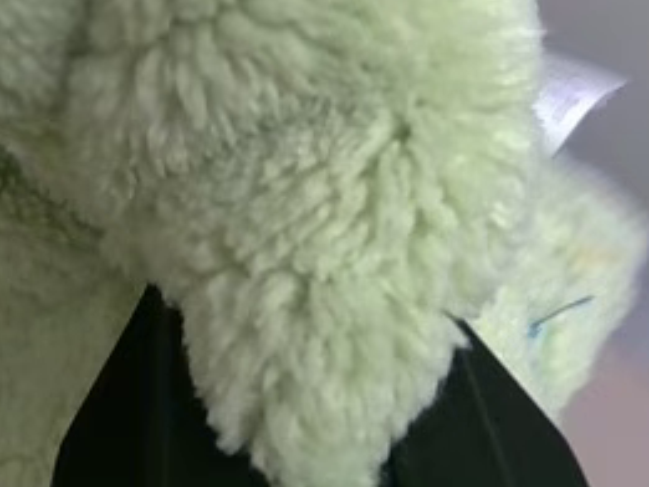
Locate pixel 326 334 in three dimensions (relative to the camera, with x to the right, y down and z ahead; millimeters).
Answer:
(0, 6, 65)

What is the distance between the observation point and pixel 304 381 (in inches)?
2.53

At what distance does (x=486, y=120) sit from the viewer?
0.224 feet

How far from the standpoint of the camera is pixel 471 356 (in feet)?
0.236

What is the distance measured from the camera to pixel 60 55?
0.066 m

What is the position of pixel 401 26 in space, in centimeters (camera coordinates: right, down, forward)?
(0.5, -1.4, 6.5)

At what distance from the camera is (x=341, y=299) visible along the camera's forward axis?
6.5 centimetres

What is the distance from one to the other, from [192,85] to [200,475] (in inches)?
0.98

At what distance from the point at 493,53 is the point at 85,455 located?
3.8cm

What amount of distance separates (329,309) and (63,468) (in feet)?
0.067

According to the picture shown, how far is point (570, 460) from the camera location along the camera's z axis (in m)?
0.069

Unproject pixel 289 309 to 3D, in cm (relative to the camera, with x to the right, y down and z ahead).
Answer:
(-0.2, 0.4, 6.5)

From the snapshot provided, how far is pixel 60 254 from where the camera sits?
10.1 cm

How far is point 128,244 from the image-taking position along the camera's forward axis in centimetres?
7.2

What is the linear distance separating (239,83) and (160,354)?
0.063 feet

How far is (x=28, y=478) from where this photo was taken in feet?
0.362
